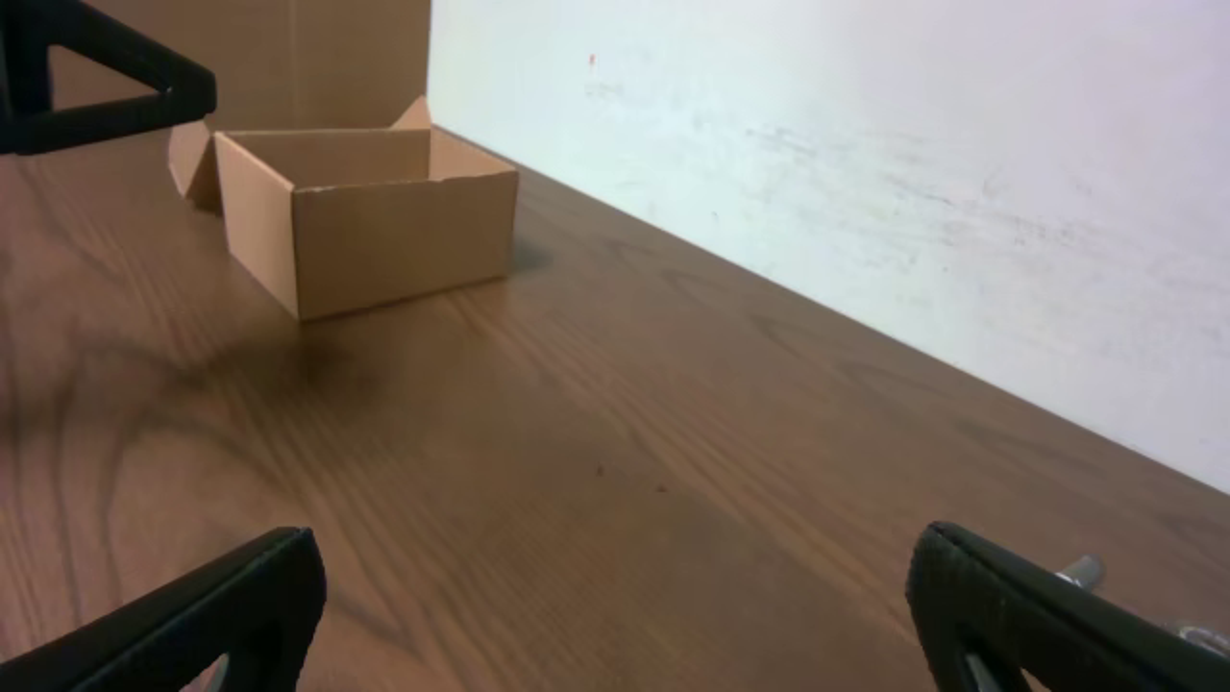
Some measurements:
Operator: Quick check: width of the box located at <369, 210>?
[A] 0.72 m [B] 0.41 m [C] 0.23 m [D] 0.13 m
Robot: [C] 0.23 m
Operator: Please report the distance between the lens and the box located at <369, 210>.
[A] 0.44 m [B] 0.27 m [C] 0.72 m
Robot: [A] 0.44 m
